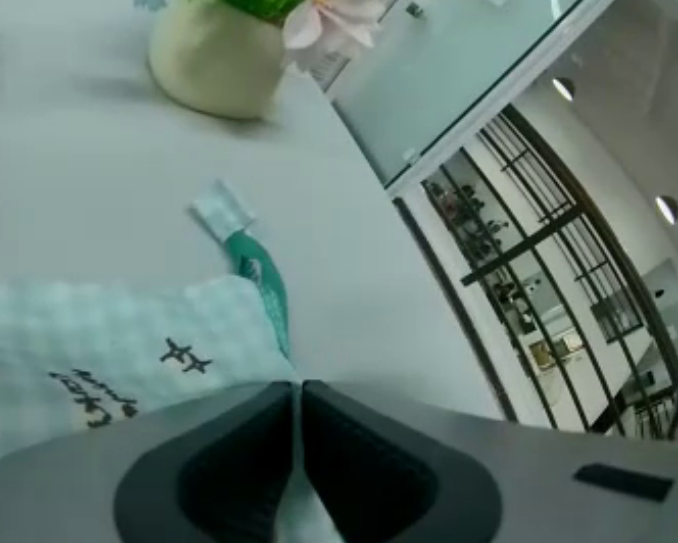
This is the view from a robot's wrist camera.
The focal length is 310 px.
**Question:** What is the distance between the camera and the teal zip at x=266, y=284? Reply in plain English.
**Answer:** The camera is 0.15 m from the teal zip at x=266, y=284.

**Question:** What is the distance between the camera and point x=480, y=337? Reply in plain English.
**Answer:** The camera is 1.83 m from point x=480, y=337.

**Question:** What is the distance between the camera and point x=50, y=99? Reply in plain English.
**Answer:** The camera is 0.11 m from point x=50, y=99.

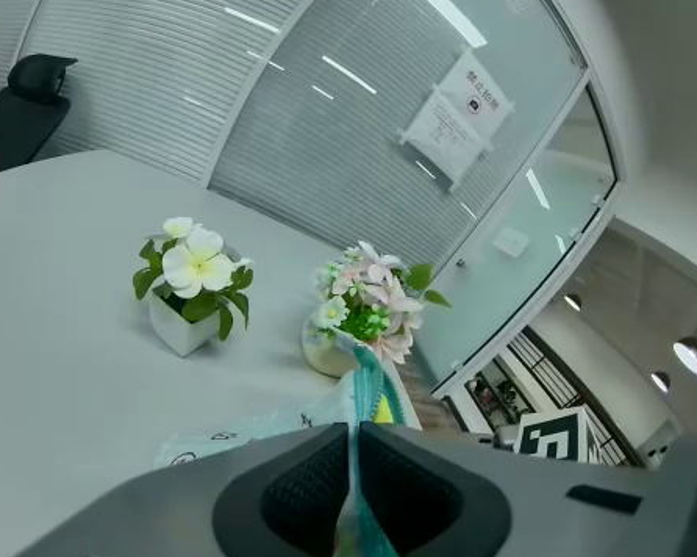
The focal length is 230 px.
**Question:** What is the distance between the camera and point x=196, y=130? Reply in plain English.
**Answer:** The camera is 0.65 m from point x=196, y=130.

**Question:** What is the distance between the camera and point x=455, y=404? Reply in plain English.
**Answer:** The camera is 1.75 m from point x=455, y=404.

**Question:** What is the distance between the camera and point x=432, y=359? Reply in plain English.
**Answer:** The camera is 2.04 m from point x=432, y=359.

